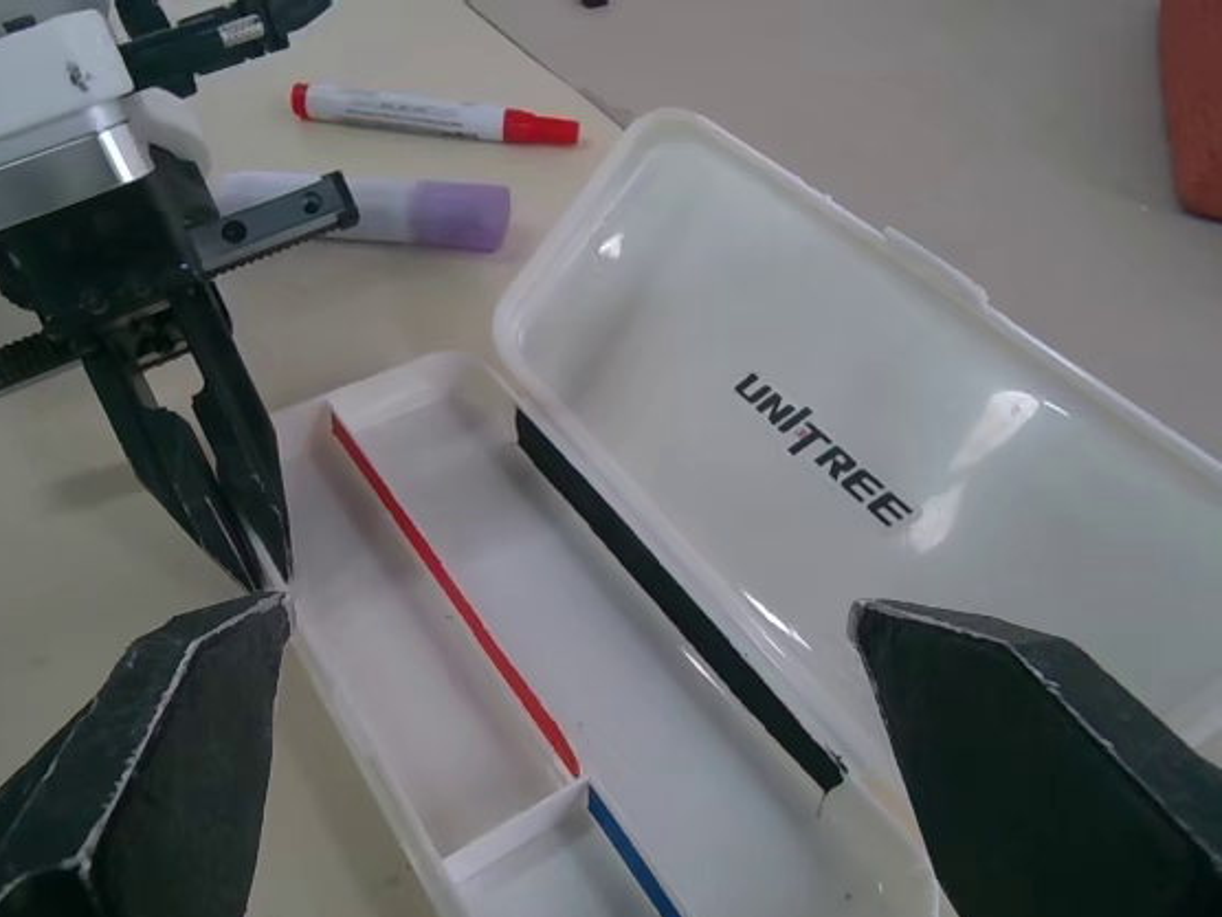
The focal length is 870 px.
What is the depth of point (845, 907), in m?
0.176
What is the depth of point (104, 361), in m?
0.201
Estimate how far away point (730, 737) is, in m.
0.199
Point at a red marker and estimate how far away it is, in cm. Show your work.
Location: (394, 111)
Opposite edges: (294, 99), (580, 134)
Size in pixels = √((580 - 294)² + (134 - 99)²) = 288 px
Real size ≈ 12.6 cm
Distance from the camera = focal length × real size / size in pixels = 870 × 12.6 / 288 = 38.1 cm
